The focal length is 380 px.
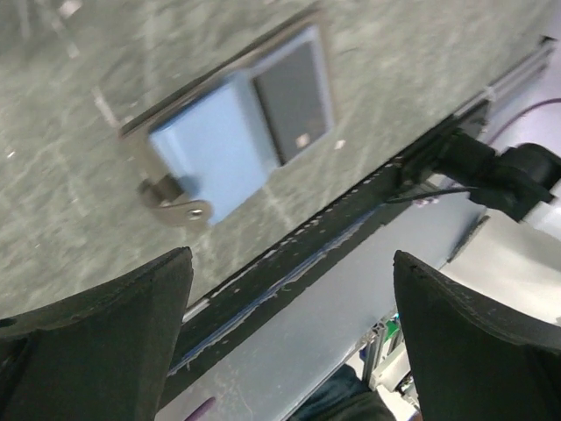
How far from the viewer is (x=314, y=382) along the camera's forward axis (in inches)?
30.67

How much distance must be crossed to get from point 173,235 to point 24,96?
5.41 inches

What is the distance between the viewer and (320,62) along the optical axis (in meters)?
0.273

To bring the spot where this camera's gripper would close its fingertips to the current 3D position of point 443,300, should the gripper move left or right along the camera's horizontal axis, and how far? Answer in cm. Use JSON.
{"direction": "right", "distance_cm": 3.6}

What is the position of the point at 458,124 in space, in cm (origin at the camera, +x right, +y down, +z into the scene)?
(24.4, -11.7, 50.1)

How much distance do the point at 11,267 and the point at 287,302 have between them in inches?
12.09

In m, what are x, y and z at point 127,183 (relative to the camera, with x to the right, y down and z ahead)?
(-0.096, -0.017, 0.245)

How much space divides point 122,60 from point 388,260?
54.8cm

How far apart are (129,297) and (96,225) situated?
16.8cm

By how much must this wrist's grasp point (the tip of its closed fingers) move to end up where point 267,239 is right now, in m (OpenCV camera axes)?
(-0.016, 0.011, 0.229)

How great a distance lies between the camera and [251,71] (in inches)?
9.59

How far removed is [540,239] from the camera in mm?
1033

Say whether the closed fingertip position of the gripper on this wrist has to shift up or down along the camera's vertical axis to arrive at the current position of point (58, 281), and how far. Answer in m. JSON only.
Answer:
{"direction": "down", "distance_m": 0.028}

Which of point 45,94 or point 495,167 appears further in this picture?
point 495,167

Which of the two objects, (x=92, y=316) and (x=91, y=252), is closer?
(x=92, y=316)

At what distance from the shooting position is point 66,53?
7.27 inches

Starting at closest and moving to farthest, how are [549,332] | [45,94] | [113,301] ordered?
[549,332] < [113,301] < [45,94]

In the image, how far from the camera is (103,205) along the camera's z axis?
0.243 meters

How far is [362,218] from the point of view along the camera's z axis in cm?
48.2

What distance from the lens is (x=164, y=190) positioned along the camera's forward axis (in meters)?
0.258

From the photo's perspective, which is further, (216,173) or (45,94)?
(216,173)

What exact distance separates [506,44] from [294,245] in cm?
38.5

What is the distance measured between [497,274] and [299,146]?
4.014ft

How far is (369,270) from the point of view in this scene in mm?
612

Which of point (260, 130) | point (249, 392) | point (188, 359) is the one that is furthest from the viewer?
point (249, 392)

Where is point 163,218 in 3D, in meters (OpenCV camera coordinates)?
(-0.077, 0.006, 0.256)

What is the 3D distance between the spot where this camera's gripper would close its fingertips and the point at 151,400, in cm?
6.7
